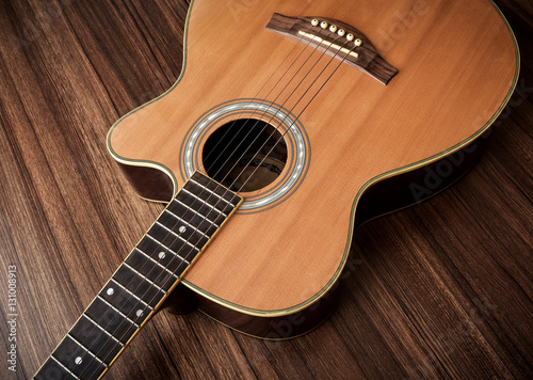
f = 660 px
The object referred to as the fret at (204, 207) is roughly 56 millimetres long.
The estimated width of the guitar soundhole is 99 millimetres.
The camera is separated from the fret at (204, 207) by 690 millimetres.
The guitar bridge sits 768 millimetres from the camera.
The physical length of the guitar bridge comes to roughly 158 millimetres.
